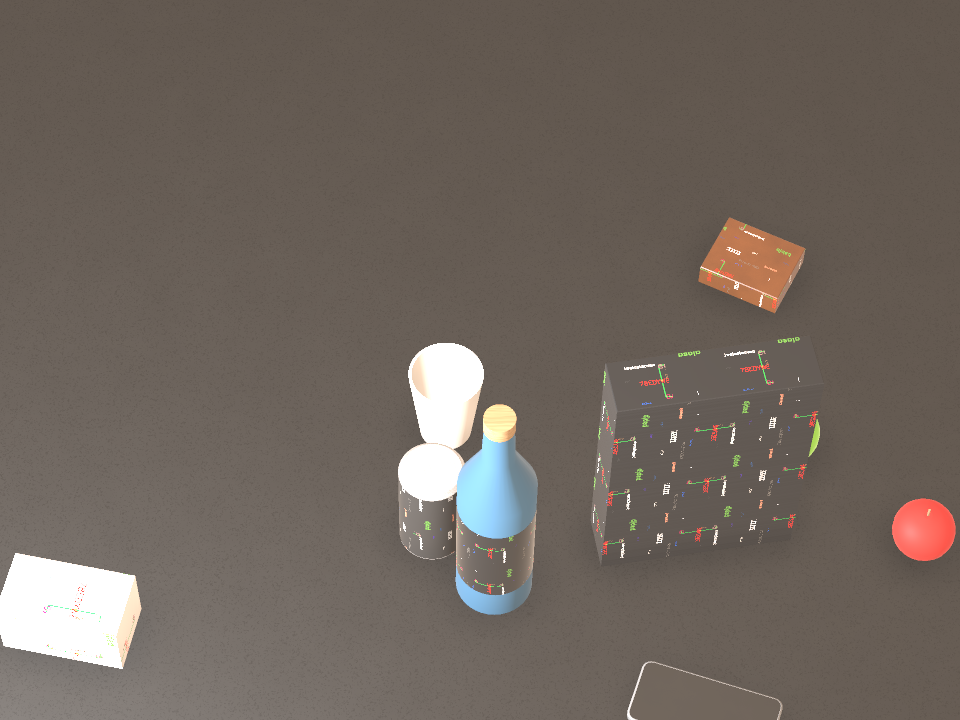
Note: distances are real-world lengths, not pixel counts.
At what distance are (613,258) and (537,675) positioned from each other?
0.51 meters

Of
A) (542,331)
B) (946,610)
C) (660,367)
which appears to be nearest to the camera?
(660,367)

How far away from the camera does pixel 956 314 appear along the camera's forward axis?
113.36 inches

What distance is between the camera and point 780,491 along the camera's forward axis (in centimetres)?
263.8

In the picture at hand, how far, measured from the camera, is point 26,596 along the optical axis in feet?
8.52

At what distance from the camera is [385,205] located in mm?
2950

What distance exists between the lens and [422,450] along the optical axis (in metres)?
2.63

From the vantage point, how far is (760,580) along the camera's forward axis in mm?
2696

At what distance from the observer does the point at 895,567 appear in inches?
106.56

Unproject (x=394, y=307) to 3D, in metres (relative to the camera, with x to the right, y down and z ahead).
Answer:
(-0.091, -0.056, 2.874)

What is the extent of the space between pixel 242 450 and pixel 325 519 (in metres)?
0.12

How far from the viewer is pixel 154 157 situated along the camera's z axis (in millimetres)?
2982

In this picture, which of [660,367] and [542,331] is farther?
[542,331]

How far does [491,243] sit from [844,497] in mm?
478

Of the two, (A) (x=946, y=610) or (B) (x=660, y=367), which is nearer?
(B) (x=660, y=367)

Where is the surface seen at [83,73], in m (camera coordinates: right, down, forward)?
(-0.446, -0.323, 3.047)

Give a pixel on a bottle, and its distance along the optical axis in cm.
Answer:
[496,520], 251.8 cm

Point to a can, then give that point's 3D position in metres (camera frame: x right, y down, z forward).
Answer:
[429,500], at (-0.049, 0.135, 2.605)

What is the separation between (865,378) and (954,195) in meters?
0.27
